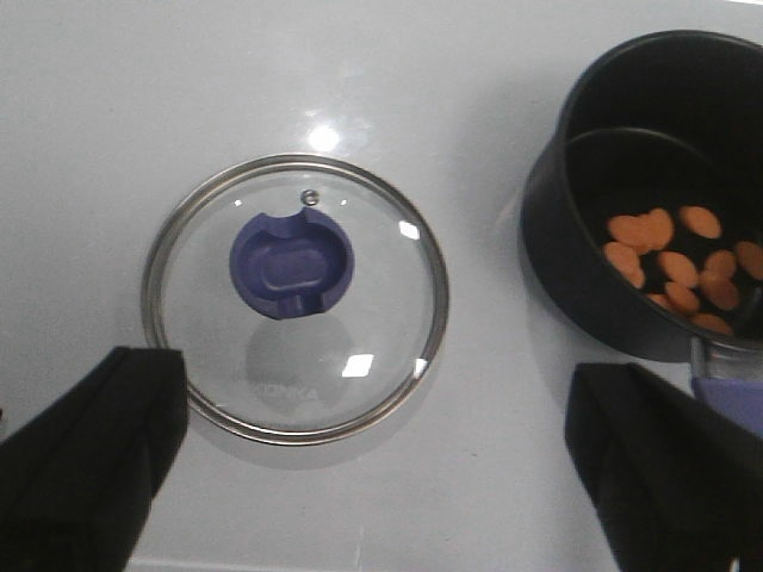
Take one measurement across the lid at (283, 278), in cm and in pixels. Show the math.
Physical size ≈ 17.7 cm
Endpoints: (215, 177), (380, 419)
Size in the image = √((380 − 215)² + (419 − 177)²) = 293 px
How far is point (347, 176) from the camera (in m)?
0.367
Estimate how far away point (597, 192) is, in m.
0.374
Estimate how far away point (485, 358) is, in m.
0.339
